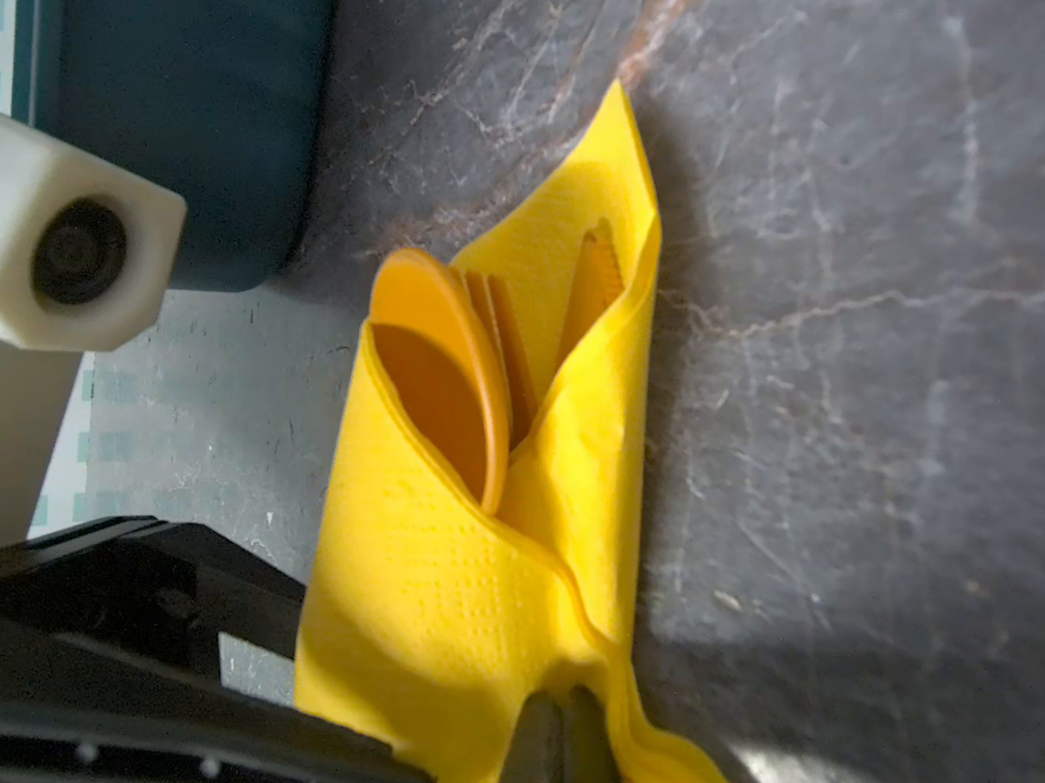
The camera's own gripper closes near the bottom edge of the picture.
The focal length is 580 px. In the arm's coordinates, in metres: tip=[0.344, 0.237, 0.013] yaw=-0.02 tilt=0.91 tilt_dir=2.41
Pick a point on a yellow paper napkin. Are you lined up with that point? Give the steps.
Yellow paper napkin: at (460, 609)
Spot straight below the gripper: (584, 719)
Offset right in the picture ~ -0.007 m
Offset up in the picture ~ 0.020 m
Picture right, in the arm's axes = (cos(yaw), sin(yaw)) = (cos(-0.02), sin(-0.02)) = (1.000, -0.020)
Picture up, in the arm's axes = (-sin(yaw), cos(yaw)) = (0.020, 1.000)
Move = offset right * picture right + offset up * picture up = -0.007 * (1.000, -0.020) + 0.020 * (0.020, 1.000) = (-0.007, 0.020) m
New position = tip + move = (0.344, 0.237) + (-0.007, 0.020) = (0.337, 0.257) m
Length of the move = sqrt((-0.007)**2 + 0.020**2) = 0.021 m
Lined up (within 0.02 m)? 0.021 >= 0.02, so no
